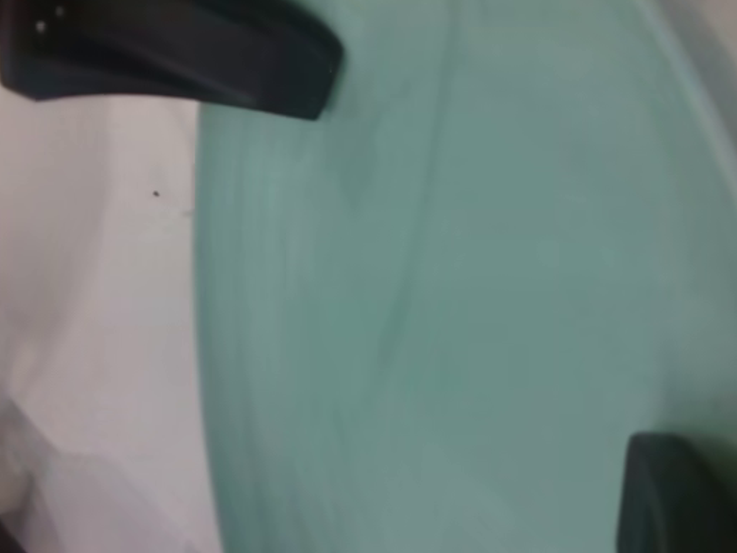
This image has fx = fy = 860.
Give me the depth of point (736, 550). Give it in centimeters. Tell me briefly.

9.4 cm.

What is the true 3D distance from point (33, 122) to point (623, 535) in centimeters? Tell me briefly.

About 41.8 cm, straight-line.

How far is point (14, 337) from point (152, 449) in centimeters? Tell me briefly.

Around 13.2 cm.

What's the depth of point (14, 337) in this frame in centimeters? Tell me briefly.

Looks like 48.4 cm.

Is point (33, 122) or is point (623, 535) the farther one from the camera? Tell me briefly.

Farther: point (33, 122)

